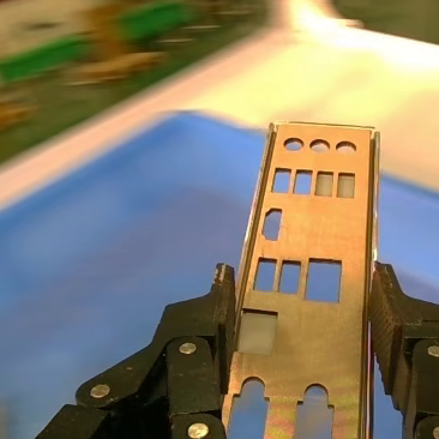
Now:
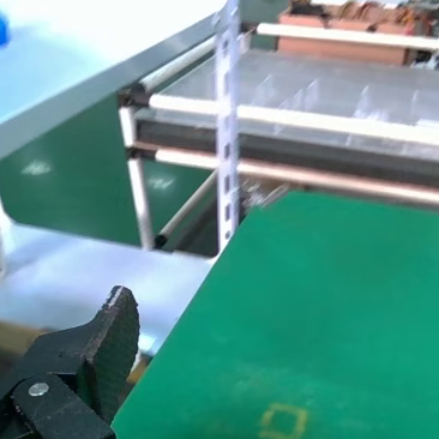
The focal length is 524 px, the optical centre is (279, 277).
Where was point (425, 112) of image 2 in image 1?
out of view
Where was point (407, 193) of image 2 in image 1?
out of view
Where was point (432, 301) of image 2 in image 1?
out of view
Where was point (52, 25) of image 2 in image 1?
out of view
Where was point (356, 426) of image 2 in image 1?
out of view
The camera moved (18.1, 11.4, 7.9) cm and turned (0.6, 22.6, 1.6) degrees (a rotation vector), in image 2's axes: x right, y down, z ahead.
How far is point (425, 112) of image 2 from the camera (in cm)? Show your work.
Match in image 1: out of view, so can't triangulate
Estimated depth ≈ 107.6 cm
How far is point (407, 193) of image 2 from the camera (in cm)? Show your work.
Match in image 1: out of view, so can't triangulate
Estimated depth ≈ 95.4 cm
